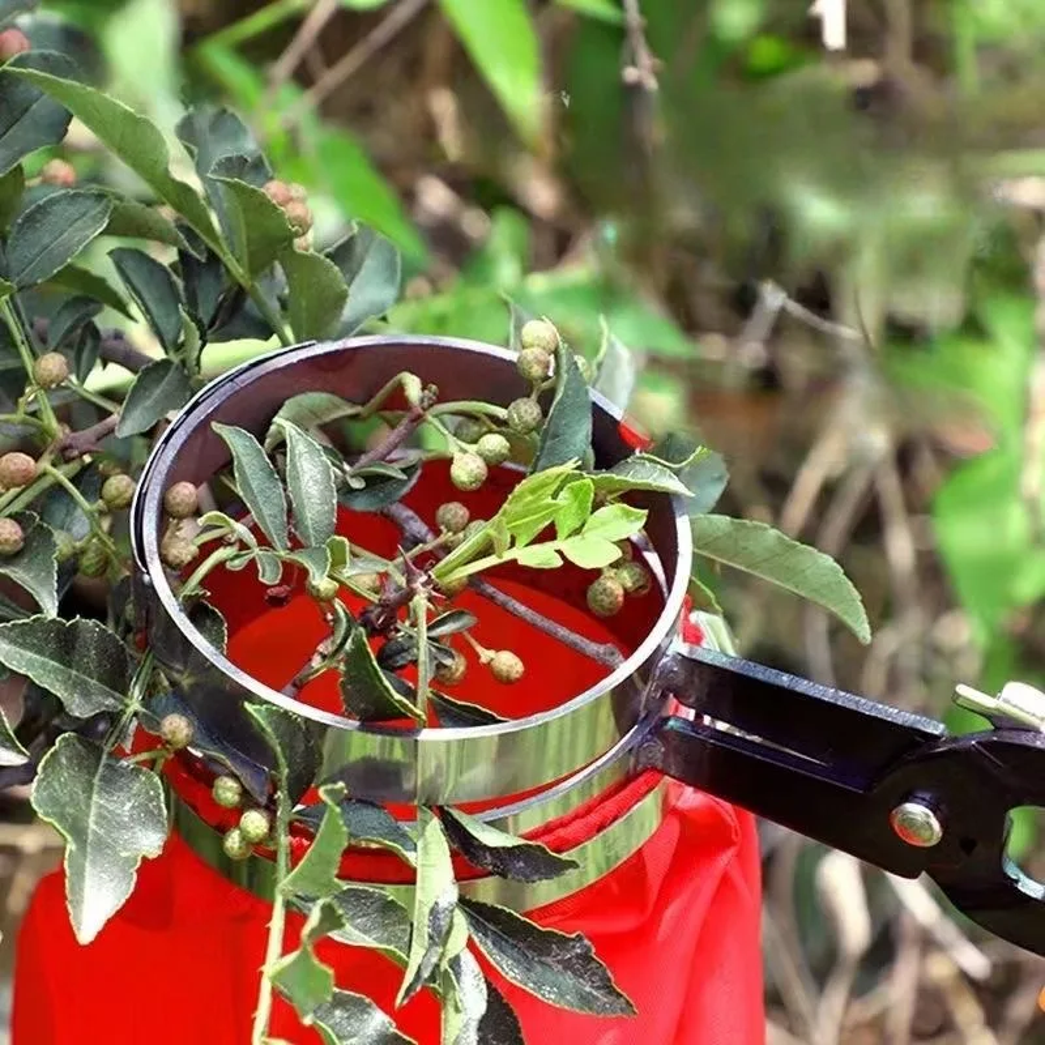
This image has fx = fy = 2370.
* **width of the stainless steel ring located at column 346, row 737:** 7.1 cm
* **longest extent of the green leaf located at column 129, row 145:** 3.8 cm
